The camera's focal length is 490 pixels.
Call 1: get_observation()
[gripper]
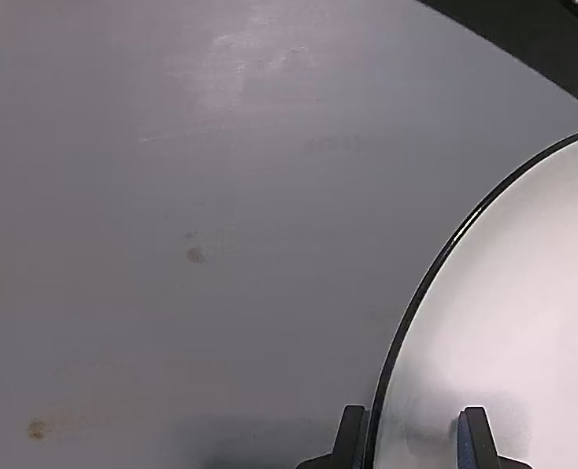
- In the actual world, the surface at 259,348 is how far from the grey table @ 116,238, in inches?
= 3.1
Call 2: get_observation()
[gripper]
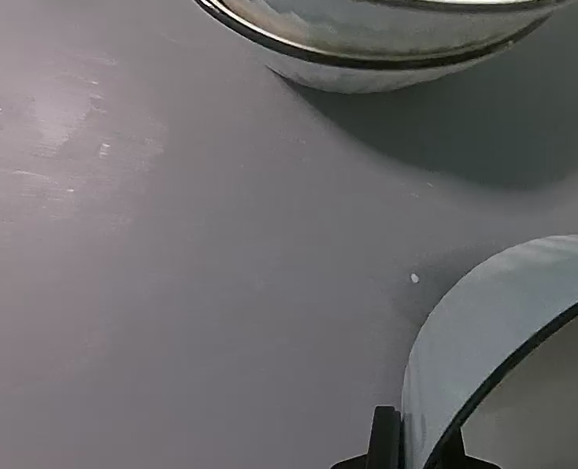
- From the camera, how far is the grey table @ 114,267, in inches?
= 5.7
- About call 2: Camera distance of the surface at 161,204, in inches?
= 5.7
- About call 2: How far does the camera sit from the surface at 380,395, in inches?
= 5.6
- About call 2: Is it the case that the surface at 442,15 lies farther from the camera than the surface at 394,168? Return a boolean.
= false
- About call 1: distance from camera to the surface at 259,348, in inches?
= 7.6
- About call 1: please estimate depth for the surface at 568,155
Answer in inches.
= 4.1
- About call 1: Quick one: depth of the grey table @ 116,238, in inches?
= 7.9
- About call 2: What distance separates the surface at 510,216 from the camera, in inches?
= 5.6
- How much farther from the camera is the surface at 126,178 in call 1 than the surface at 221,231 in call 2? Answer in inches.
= 2.3
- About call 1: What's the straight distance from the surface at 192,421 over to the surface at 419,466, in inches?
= 4.4
